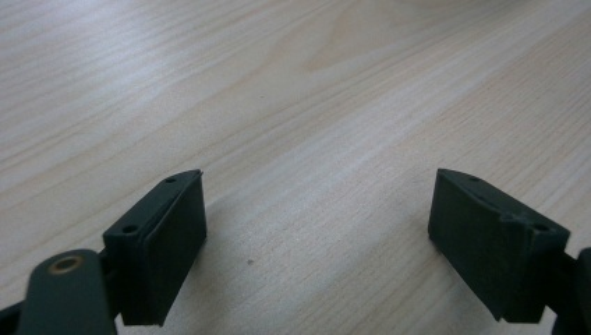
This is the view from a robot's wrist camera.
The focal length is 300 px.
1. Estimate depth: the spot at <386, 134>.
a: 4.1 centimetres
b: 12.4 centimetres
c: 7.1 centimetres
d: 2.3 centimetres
b: 12.4 centimetres
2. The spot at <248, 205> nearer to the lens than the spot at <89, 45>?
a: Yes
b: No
a: Yes
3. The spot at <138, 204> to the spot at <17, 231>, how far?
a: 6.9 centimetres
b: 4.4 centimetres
a: 6.9 centimetres
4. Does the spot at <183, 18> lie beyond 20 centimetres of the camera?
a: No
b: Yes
a: No
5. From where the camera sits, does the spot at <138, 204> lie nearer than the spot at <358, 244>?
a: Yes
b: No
a: Yes
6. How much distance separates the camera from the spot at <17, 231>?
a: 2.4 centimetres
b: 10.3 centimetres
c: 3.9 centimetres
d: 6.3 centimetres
b: 10.3 centimetres
